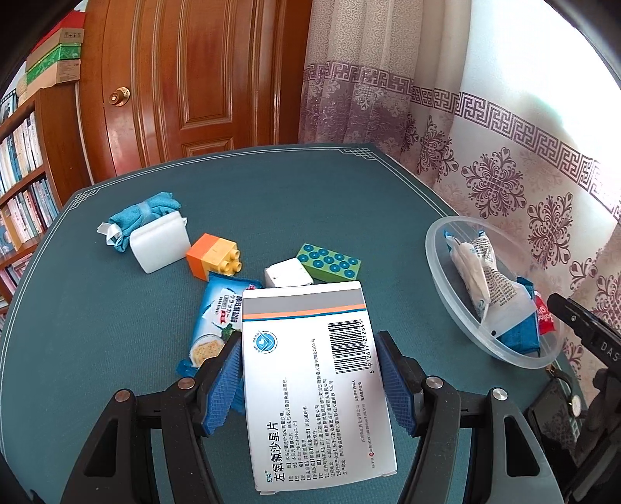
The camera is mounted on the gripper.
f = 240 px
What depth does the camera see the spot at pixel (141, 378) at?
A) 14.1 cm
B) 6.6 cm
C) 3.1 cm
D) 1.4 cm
A
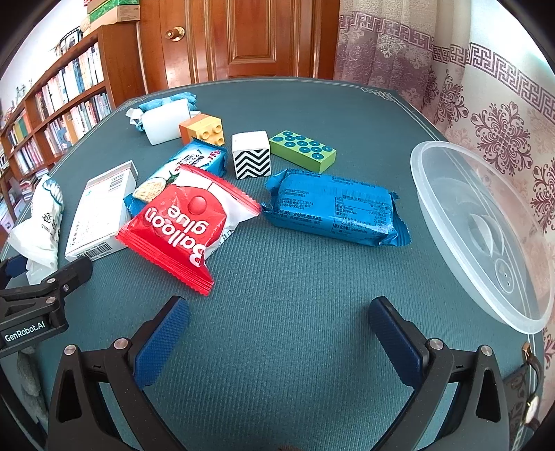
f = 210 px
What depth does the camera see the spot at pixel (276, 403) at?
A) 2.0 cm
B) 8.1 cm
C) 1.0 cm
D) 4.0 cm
B
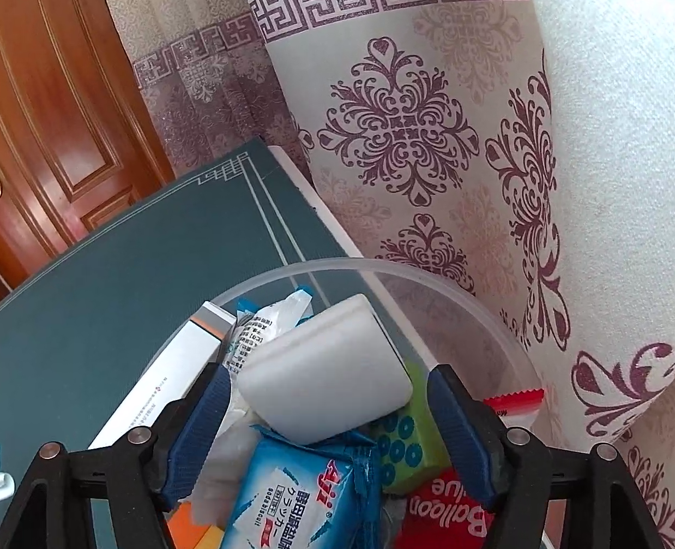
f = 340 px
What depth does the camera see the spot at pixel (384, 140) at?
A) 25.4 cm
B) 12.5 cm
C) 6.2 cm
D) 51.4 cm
A
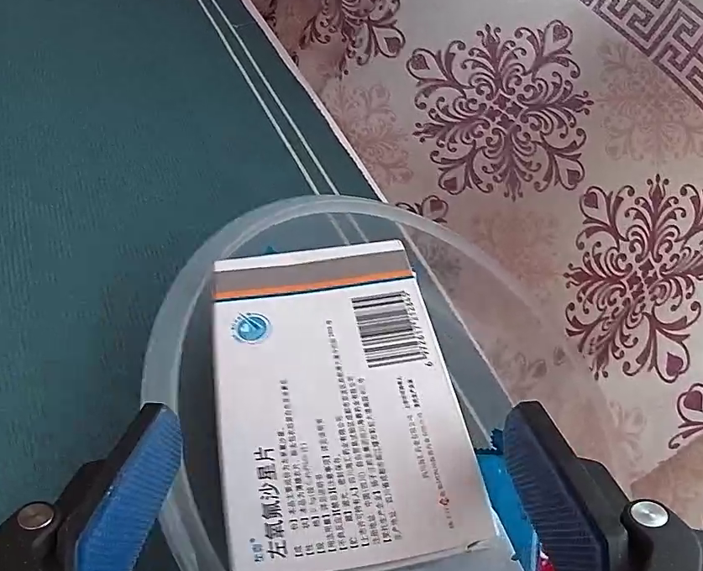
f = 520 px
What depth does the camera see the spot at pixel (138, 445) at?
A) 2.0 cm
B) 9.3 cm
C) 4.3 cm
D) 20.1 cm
B
